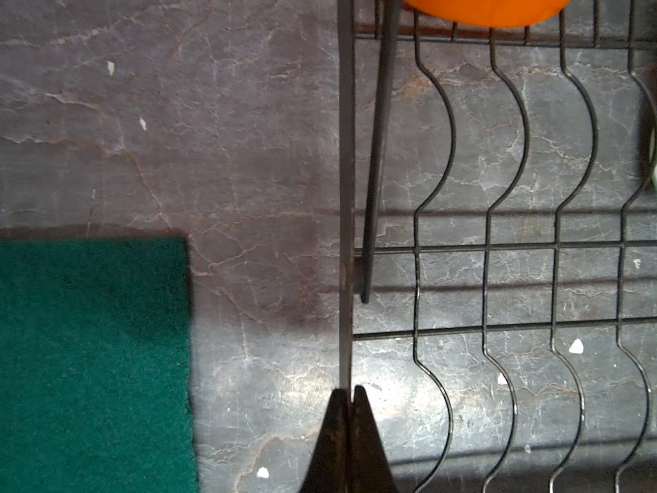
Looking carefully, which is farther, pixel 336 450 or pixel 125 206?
pixel 125 206

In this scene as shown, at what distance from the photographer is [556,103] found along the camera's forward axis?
0.144m

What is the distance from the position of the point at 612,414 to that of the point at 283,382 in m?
0.197

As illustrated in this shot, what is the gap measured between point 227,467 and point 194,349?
63 mm

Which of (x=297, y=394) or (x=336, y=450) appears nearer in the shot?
(x=336, y=450)

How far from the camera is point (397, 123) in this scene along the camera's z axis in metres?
0.147

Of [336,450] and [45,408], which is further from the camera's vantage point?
[45,408]

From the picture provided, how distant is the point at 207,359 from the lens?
152mm

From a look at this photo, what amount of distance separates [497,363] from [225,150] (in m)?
0.185

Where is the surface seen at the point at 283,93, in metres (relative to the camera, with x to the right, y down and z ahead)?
(-0.023, -0.074, 0.146)

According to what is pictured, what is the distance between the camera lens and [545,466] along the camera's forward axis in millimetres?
156

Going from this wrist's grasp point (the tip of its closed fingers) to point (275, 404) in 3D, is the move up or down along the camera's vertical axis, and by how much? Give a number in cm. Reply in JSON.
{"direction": "down", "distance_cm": 3.0}

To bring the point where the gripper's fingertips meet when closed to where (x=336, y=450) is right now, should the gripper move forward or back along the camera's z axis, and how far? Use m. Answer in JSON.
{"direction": "back", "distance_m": 0.026}

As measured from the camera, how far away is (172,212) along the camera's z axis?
0.148 metres

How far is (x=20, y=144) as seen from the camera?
0.479 ft

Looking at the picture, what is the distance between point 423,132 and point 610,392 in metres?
0.183

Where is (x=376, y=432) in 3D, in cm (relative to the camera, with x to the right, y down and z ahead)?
(1.3, 4.6, 7.3)

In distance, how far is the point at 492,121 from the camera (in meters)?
0.146

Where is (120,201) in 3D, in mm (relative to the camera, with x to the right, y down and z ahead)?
(-104, -21, 148)

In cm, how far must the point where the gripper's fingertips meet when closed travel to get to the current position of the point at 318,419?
7.2

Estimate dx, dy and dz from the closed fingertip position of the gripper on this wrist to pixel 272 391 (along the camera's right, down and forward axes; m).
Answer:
(-0.036, 0.023, 0.058)

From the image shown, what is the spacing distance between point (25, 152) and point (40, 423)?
12.3 centimetres

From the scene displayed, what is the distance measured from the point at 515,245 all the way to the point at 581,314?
0.057 metres

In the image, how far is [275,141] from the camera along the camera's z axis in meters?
0.147

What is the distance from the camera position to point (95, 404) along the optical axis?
145 mm
